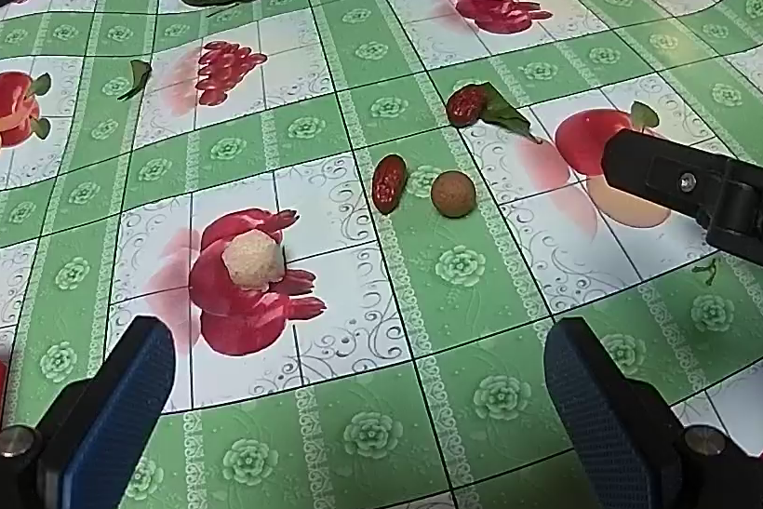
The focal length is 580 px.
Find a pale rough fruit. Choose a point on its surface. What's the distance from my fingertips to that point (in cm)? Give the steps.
Where the fingertips would meet: at (358, 320), depth: about 13.1 cm
Pale rough fruit: at (255, 260), depth: about 25.3 cm
Ahead = object depth - fingertip depth = 25.3 - 13.1 = 12.2 cm
Right of the fingertips: about -4.7 cm
Down from the fingertips: about 0.6 cm
Distance = sqrt(ahead^2 + right^2 + down^2) = sqrt(12.2^2 + (-4.7)^2 + 0.6^2) = 13.1 cm
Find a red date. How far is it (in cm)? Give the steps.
Location: (390, 183)
Opposite edges: (380, 213), (396, 154)
Apparent span = sqrt((396 - 380)^2 + (213 - 154)^2) = 61 px
Real span: about 3.1 cm
Distance from the camera = focal length * real span / apparent span = 580 * 3.1 / 61 = 29.5 cm
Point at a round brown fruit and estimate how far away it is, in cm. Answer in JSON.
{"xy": [452, 194], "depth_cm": 26.5}
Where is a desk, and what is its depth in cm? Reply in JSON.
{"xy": [460, 379], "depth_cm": 21.3}
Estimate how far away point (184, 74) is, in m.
0.419
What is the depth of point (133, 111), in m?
0.397
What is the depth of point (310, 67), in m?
0.392
